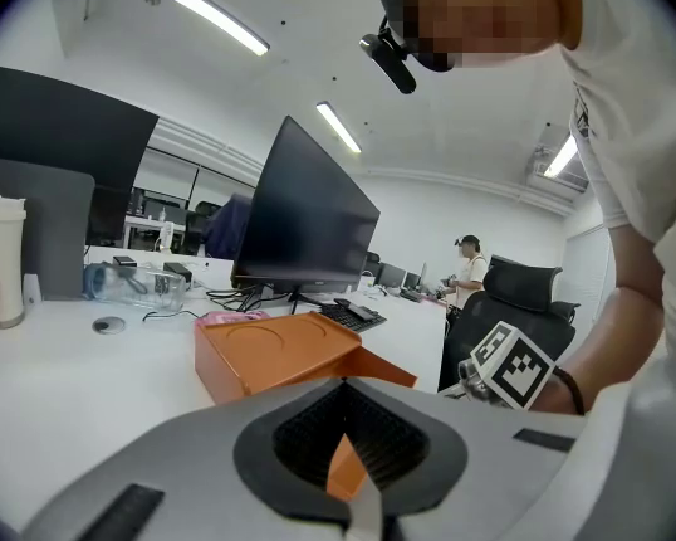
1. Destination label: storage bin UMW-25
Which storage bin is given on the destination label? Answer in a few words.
Storage bin UMW-25
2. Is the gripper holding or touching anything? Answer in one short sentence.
I can't tell for sure, but something orange is visible between the gripper's jaws.
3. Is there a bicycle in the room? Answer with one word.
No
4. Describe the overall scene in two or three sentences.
This is a bright office with white walls, ceiling strip lights and white desks with monitors on them. An orange container sits on the nearest desk, close to a keyboard and a clear plastic bottle lying on its side. One person is close to the camera on the right, and another stands in the background near some desks.
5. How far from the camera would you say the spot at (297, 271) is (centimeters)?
52.7
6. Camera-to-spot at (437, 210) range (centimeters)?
322.0
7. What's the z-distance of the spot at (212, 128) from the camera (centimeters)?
241.5
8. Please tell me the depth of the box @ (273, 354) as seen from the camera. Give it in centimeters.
23.5
